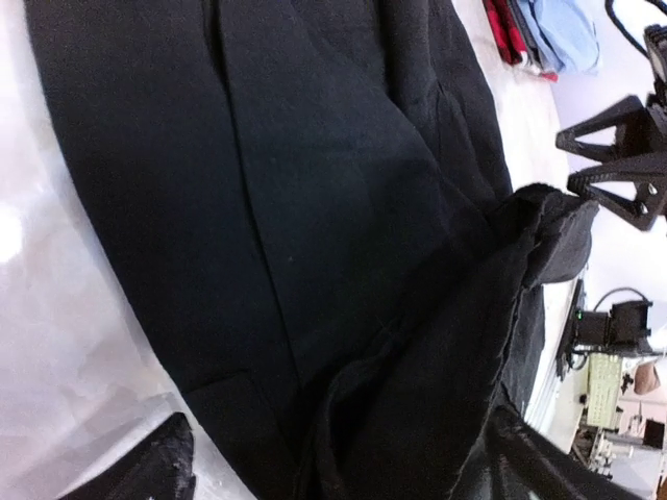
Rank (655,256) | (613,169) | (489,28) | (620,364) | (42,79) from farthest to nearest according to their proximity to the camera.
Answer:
(620,364) → (655,256) → (489,28) → (613,169) → (42,79)

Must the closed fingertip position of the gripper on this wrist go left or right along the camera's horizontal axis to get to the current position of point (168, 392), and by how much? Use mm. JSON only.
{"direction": "left", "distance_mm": 55}

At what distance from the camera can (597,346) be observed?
0.483 meters

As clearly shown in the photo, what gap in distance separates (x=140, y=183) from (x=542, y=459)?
0.126 m

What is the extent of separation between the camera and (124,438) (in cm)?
9.3

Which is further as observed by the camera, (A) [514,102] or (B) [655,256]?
(B) [655,256]

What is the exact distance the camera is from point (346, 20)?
0.155m

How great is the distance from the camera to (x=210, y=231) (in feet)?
0.368

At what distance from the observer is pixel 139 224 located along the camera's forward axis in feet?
0.319

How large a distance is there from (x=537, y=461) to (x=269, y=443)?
0.307 ft

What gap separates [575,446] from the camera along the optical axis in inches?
106.16

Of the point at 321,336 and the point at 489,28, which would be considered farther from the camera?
the point at 489,28

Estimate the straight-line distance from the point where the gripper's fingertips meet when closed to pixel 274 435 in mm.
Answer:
41

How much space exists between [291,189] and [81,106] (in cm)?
7.7

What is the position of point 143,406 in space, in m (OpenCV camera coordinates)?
(-0.060, 0.049, 0.098)

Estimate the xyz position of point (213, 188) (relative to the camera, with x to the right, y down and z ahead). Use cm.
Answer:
(-3.9, -2.0, 11.2)

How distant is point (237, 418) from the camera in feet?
0.380

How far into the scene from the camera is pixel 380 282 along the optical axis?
160 millimetres

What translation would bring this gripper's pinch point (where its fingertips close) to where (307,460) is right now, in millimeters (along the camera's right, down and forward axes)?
(-11, 30, 31)

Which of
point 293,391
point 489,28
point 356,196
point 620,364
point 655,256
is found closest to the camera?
point 293,391

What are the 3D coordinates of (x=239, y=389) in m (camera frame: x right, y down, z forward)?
(-0.033, 0.047, 0.117)

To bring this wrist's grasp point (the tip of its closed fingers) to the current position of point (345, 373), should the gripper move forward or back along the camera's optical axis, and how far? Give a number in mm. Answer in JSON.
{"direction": "forward", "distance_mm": 48}

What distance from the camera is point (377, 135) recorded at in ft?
0.514

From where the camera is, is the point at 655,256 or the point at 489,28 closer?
the point at 489,28

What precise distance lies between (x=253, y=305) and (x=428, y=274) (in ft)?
0.300

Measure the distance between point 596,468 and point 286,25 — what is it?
152.60 inches

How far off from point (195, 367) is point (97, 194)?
6.1 cm
